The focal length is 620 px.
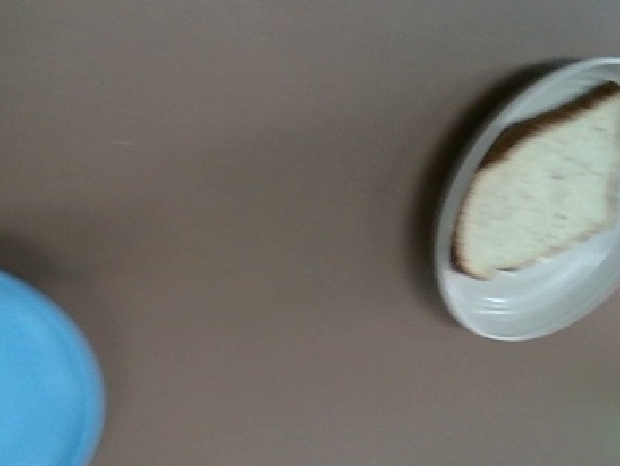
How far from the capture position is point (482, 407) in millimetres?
522

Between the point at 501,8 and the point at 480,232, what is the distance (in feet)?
0.433

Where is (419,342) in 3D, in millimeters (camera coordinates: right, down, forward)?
(78, 79, 454)

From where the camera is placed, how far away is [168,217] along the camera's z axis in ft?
1.065

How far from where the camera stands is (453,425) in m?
0.514

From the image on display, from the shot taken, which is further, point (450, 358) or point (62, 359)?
point (450, 358)

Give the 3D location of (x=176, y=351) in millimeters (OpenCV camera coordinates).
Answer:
(-80, 71, 362)

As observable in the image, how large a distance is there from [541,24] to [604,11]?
5.0cm

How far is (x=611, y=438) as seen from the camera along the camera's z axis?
2.093 ft

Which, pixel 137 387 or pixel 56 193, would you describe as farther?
pixel 137 387

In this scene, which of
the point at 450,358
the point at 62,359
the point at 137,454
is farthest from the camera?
the point at 450,358

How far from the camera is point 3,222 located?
286 millimetres

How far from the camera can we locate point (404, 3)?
33.7 cm

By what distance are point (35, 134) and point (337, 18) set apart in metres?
0.161

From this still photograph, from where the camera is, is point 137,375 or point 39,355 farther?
point 137,375

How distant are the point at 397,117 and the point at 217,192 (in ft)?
0.375

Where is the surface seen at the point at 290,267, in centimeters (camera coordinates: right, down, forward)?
(-1.2, 2.1, 37.4)

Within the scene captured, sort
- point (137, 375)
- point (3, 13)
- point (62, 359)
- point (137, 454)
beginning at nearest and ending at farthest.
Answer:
point (3, 13)
point (62, 359)
point (137, 375)
point (137, 454)

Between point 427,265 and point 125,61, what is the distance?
24.1cm

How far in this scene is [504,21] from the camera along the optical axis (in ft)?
1.215

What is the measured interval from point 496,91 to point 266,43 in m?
0.155

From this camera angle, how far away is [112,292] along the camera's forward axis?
0.327 metres

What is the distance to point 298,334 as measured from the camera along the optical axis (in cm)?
39.9
